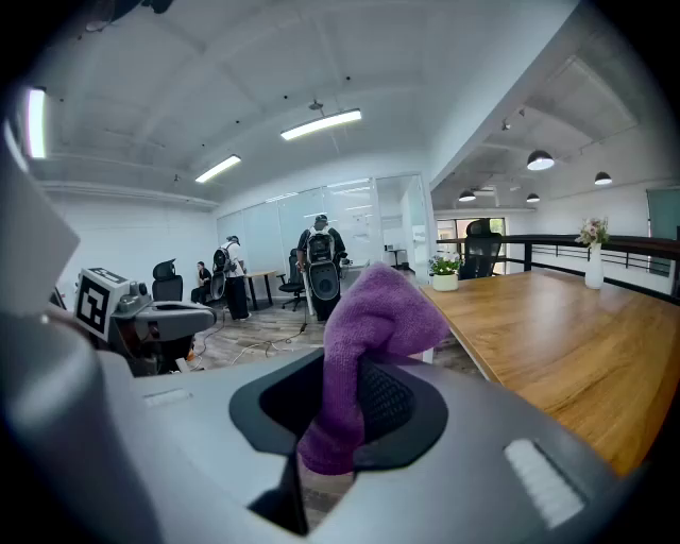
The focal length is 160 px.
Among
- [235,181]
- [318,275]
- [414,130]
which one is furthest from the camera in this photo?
[235,181]

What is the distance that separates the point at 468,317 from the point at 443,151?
2724mm

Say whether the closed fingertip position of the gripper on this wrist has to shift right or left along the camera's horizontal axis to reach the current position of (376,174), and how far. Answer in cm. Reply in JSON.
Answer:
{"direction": "right", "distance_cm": 71.0}

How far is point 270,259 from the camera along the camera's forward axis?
11.951 ft

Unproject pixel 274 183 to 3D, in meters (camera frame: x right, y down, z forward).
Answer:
(-1.615, -2.094, 3.405)

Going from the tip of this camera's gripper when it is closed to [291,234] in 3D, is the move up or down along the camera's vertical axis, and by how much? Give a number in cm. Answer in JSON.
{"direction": "up", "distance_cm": 86.4}

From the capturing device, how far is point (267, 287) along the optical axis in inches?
132.50

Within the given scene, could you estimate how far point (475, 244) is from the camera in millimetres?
1293

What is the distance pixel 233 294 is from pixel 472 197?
256.91 inches

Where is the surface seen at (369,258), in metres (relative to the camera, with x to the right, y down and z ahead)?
(0.554, -0.234, 3.195)

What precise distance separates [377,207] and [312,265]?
2.007 meters

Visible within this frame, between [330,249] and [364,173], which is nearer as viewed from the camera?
[330,249]

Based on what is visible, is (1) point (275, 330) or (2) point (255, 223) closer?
(1) point (275, 330)

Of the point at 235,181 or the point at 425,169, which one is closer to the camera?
the point at 425,169

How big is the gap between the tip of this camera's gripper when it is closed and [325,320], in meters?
2.232

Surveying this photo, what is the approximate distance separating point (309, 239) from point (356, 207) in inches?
67.22

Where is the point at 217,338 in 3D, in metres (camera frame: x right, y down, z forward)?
(-1.828, 1.002, 1.895)

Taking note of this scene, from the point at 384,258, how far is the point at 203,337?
347.6 centimetres

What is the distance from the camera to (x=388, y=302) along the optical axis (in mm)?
97

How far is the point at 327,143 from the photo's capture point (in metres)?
2.967

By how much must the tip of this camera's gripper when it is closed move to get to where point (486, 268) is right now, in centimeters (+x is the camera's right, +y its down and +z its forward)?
(130.4, -7.1, 104.6)

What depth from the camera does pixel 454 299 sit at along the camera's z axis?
596 mm

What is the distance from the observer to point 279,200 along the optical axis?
342.7 cm

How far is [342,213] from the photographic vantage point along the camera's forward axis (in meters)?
3.176

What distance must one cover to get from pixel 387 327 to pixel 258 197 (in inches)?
176.03

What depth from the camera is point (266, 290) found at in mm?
3638

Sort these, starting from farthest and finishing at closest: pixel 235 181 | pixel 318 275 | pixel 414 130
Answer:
pixel 235 181
pixel 414 130
pixel 318 275
